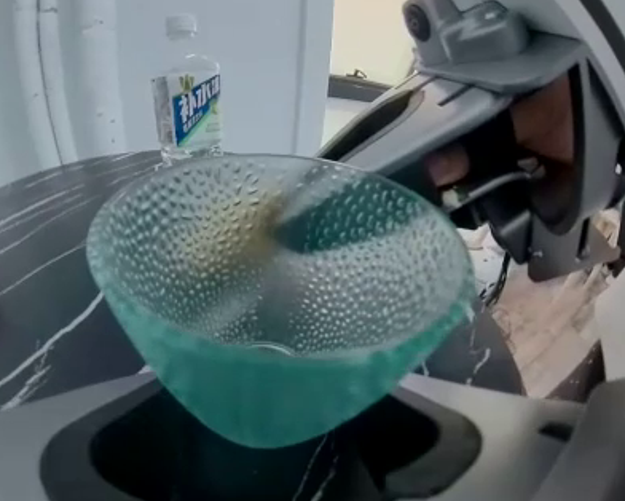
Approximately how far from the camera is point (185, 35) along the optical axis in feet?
0.529

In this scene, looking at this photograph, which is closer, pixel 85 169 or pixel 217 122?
pixel 217 122

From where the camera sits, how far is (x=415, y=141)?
71mm

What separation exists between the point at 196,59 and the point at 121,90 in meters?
0.495

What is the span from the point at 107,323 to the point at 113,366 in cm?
3.2

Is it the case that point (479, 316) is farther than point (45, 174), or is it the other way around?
point (45, 174)

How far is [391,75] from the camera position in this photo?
129.9cm

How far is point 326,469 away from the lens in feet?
0.266

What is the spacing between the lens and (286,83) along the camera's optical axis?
27.37 inches

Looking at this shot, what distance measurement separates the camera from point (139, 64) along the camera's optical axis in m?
0.413

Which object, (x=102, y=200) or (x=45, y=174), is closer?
(x=102, y=200)

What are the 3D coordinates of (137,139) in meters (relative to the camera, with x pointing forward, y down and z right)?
(0.502, -0.307, -0.455)

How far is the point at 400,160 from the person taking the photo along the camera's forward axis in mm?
73

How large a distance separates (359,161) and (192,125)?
0.638 ft

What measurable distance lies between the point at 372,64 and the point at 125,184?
1504 mm

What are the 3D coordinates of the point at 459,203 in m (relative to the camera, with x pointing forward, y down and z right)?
(0.080, -0.016, 0.052)

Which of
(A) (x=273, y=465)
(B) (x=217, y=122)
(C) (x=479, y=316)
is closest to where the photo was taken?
(A) (x=273, y=465)

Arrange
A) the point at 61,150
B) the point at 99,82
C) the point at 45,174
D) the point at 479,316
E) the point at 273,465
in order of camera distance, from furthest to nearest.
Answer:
1. the point at 61,150
2. the point at 99,82
3. the point at 45,174
4. the point at 479,316
5. the point at 273,465

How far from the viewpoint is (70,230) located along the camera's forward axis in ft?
0.552

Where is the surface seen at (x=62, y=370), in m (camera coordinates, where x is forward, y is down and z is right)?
(0.076, 0.066, -0.128)

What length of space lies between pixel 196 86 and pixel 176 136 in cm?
5.2

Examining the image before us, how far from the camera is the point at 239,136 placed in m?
0.732

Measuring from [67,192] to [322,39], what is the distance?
0.835 m
